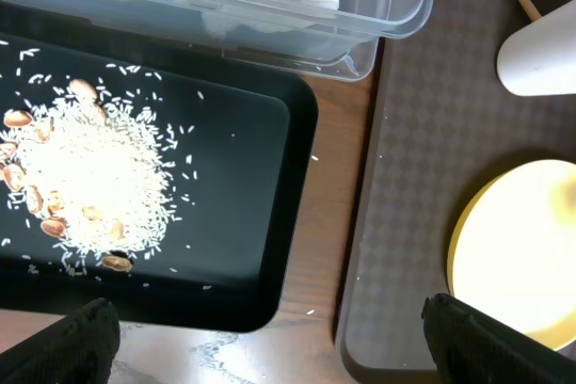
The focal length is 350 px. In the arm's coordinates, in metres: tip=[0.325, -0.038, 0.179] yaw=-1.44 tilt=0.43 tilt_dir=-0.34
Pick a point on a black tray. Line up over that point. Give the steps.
Black tray: at (276, 213)
Where the gripper would land: (218, 217)
Offset right in the picture ≈ 0.047 m
Offset up in the picture ≈ 0.003 m
Picture right, in the arm's axes = (cos(yaw), sin(yaw)) = (cos(-1.44), sin(-1.44)) = (0.130, -0.991)
Picture up, in the arm's axes = (-sin(yaw), cos(yaw)) = (0.991, 0.130)
Move = offset right · picture right + offset up · picture up = 0.047 · (0.130, -0.991) + 0.003 · (0.991, 0.130) = (0.009, -0.046) m
Goal = tip + move = (0.325, -0.038) + (0.009, -0.046) = (0.334, -0.084) m
Length of the move = √(0.009² + (-0.046)²) = 0.047 m
Already lined up (within 0.02 m)? 0.047 ≥ 0.02, so no
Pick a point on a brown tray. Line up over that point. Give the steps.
Brown tray: at (404, 213)
Where the gripper would land: (218, 217)
Offset right in the picture ≈ 0.163 m
Offset up in the picture ≈ 0.001 m
Picture right, in the arm's axes = (cos(yaw), sin(yaw)) = (cos(-1.44), sin(-1.44)) = (0.130, -0.991)
Picture up, in the arm's axes = (-sin(yaw), cos(yaw)) = (0.991, 0.130)
Move = offset right · picture right + offset up · picture up = 0.163 · (0.130, -0.991) + 0.001 · (0.991, 0.130) = (0.022, -0.161) m
Goal = tip + move = (0.325, -0.038) + (0.022, -0.161) = (0.347, -0.199) m
Length of the move = √(0.022² + (-0.161)²) = 0.162 m
Already lined up (within 0.02 m)? 0.162 ≥ 0.02, so no
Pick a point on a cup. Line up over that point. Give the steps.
Cup: at (554, 48)
Where the gripper would land: (218, 217)
Offset right in the picture ≈ 0.236 m
Offset up in the picture ≈ 0.129 m
Picture right, in the arm's axes = (cos(yaw), sin(yaw)) = (cos(-1.44), sin(-1.44)) = (0.130, -0.991)
Picture up, in the arm's axes = (-sin(yaw), cos(yaw)) = (0.991, 0.130)
Move = offset right · picture right + offset up · picture up = 0.236 · (0.130, -0.991) + 0.129 · (0.991, 0.130) = (0.159, -0.217) m
Goal = tip + move = (0.325, -0.038) + (0.159, -0.217) = (0.484, -0.255) m
Length of the move = √(0.159² + (-0.217)²) = 0.269 m
Already lined up (within 0.02 m)? 0.269 ≥ 0.02, so no
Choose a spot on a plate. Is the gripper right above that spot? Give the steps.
Plate: at (532, 256)
Where the gripper would land: (218, 217)
Offset right in the picture ≈ 0.306 m
Offset up in the picture ≈ -0.043 m
Picture right, in the arm's axes = (cos(yaw), sin(yaw)) = (cos(-1.44), sin(-1.44)) = (0.130, -0.991)
Picture up, in the arm's axes = (-sin(yaw), cos(yaw)) = (0.991, 0.130)
Move = offset right · picture right + offset up · picture up = 0.306 · (0.130, -0.991) + (-0.043) · (0.991, 0.130) = (-0.003, -0.309) m
Goal = tip + move = (0.325, -0.038) + (-0.003, -0.309) = (0.322, -0.347) m
Length of the move = √((-0.003)² + (-0.309)²) = 0.309 m
Lined up (within 0.02 m)? 0.309 ≥ 0.02, so no
